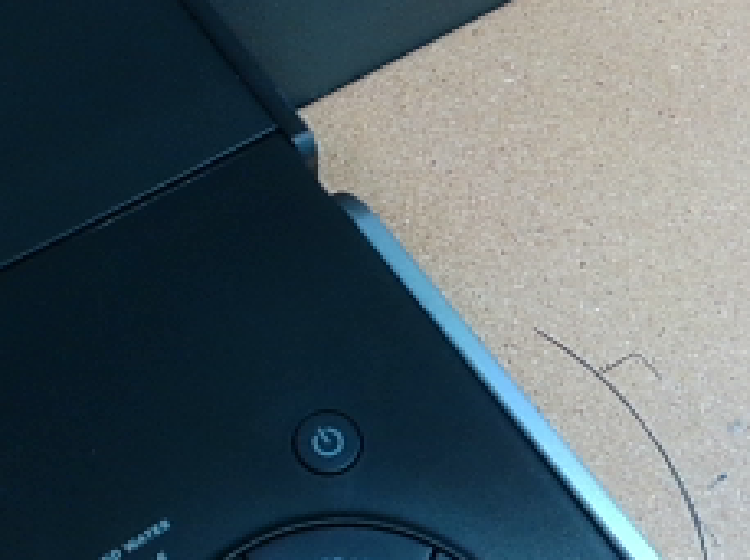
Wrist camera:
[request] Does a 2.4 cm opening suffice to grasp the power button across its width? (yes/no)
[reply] yes
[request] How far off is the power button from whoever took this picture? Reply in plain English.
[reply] The z-distance from the camera to the power button is 17.9 cm.
